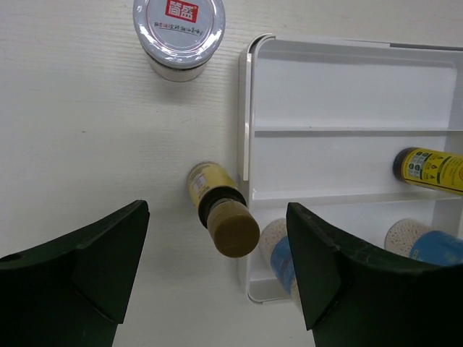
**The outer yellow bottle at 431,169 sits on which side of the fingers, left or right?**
Confirmed: right.

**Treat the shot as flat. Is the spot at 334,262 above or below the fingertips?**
In the shot, the spot at 334,262 is below the fingertips.

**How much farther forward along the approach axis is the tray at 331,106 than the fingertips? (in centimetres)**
The tray at 331,106: 17.5 cm.

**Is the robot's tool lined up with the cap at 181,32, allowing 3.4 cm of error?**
No.

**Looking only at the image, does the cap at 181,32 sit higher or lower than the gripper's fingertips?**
In the image, the cap at 181,32 appears higher than the gripper's fingertips.

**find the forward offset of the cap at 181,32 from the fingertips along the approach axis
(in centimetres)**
Approx. 11.2 cm.

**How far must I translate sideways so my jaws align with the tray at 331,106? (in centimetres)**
It's 12.0 cm right.

